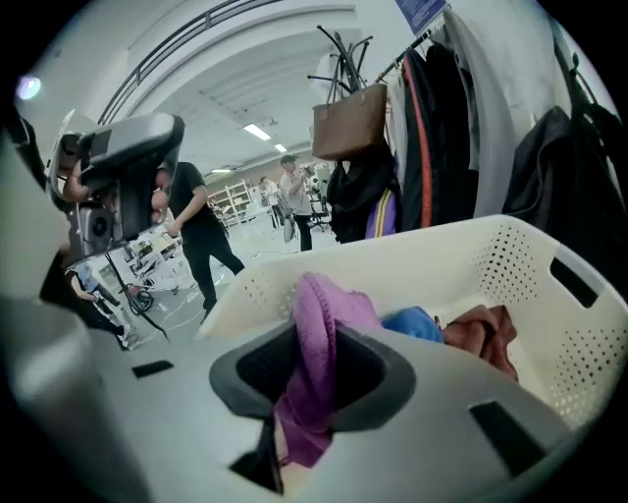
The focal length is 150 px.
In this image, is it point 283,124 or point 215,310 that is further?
point 283,124

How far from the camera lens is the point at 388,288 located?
16.6 centimetres

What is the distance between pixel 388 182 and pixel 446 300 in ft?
1.521

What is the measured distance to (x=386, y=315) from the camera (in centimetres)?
18.9

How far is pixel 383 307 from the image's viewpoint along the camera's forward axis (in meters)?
0.181

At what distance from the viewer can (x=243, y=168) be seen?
167.69 inches

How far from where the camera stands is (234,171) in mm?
4273

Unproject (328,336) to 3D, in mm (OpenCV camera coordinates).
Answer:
(10, 58, 91)

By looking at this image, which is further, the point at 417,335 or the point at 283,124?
the point at 283,124

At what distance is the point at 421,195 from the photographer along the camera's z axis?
0.372 meters

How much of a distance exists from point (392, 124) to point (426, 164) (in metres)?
0.227

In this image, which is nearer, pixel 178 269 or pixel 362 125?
pixel 362 125

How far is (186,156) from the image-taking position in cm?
263.7

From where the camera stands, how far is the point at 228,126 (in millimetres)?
2196

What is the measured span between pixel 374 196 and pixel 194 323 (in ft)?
8.526

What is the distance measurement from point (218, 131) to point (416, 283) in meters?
3.842

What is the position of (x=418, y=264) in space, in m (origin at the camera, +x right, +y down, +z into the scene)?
(0.120, 0.017, 0.148)
